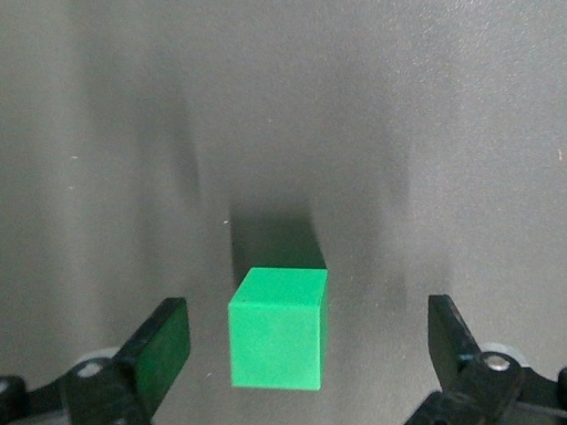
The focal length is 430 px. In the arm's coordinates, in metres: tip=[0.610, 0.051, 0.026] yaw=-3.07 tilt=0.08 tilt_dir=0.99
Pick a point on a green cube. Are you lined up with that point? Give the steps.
Green cube: pixel (278, 309)
Where the gripper would land: (309, 326)
Gap right in the picture ≈ -0.010 m
Gap up in the picture ≈ 0.009 m
Picture right, in the arm's axes = (cos(yaw), sin(yaw)) = (cos(-3.07), sin(-3.07)) = (-0.997, -0.072)
Picture up, in the arm's axes = (-sin(yaw), cos(yaw)) = (0.072, -0.997)
Move = gap right * picture right + gap up * picture up = -0.010 * (-0.997, -0.072) + 0.009 * (0.072, -0.997) = (0.011, -0.008) m
New position = tip + move = (0.610, 0.051) + (0.011, -0.008) = (0.621, 0.043) m
Length of the move = sqrt(0.011^2 + (-0.008)^2) = 0.014 m
Lined up (within 0.02 m)? 0.014 < 0.02, so yes
